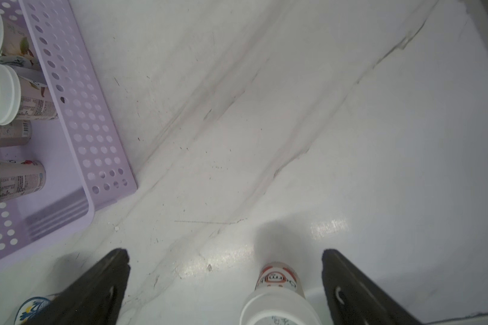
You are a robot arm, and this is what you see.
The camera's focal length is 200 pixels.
Suppose the picture is rotated 270 degrees clockwise. Is the lilac basket at <75, 144> then in the top or bottom half?
Bottom
If the goal is to get the lilac basket at <75, 144> farther from the photo's vertical midline, should I tap its right or left side?
Right
Suppose the image were accidentally flipped top-to-bottom. On which side of centre would the yogurt cup at <5, 98> then be, right or left?
Left
Which way should the gripper drift, left or right, to steer clear of the yogurt cup at <5, 98>?
Right
